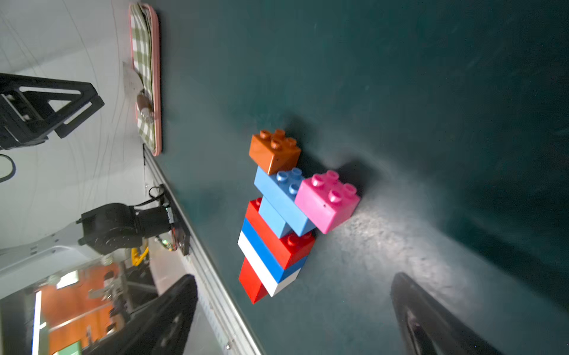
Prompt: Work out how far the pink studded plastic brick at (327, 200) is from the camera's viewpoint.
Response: 13.0 centimetres

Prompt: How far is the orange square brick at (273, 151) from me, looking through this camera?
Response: 16.2 centimetres

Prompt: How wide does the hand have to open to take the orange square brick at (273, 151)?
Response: 4.1 centimetres

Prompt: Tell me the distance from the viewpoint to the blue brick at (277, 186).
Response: 16.2 centimetres

